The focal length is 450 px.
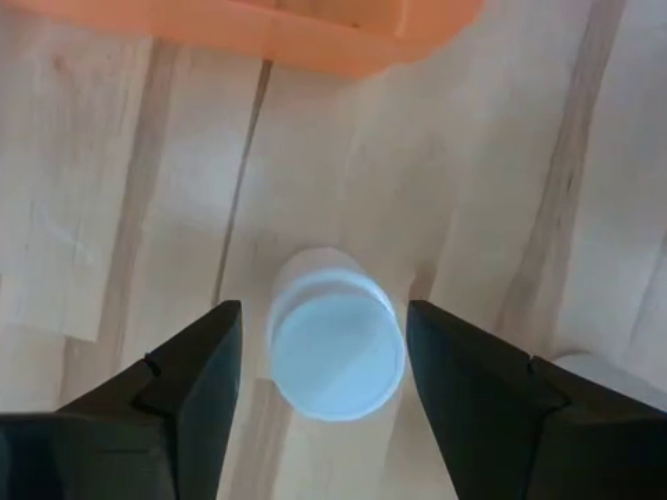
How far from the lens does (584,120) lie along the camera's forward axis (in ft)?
0.618

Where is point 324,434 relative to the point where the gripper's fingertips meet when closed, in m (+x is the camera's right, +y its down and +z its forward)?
(-0.004, 0.060, 0.084)

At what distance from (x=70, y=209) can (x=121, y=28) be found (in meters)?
0.073

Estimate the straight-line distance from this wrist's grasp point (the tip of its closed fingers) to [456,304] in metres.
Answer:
0.097

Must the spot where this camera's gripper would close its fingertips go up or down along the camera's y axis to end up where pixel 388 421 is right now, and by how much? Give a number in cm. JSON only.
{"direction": "down", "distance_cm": 5.5}

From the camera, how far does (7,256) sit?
0.566ft

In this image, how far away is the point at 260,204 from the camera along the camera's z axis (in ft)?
0.590

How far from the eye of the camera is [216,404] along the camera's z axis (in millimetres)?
79

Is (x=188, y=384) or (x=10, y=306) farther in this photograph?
(x=10, y=306)

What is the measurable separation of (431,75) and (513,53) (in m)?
0.033

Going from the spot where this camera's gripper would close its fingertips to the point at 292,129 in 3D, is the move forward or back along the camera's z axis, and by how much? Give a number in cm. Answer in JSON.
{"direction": "forward", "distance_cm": 6.8}

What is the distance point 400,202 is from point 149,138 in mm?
103

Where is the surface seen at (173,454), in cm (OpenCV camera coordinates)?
(-2.2, 2.8, 5.9)

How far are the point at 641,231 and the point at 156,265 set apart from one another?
20.0cm

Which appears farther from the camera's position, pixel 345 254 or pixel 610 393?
pixel 345 254

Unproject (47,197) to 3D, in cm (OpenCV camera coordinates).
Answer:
(-11.5, -2.1, 17.1)

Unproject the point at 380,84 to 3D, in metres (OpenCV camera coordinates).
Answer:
(0.018, -0.065, 0.179)

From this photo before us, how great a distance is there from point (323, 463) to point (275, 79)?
6.33 inches

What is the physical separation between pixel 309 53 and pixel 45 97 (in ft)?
0.346

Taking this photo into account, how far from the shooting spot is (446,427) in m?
0.088

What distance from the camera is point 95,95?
0.169 m

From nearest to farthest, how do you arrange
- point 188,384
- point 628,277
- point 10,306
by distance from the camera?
point 188,384 → point 10,306 → point 628,277

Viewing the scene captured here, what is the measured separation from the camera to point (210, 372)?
75mm

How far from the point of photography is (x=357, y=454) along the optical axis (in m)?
0.196

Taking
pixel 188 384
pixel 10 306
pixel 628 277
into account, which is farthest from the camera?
pixel 628 277

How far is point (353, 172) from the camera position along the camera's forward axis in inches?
7.17

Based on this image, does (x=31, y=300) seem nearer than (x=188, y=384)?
No
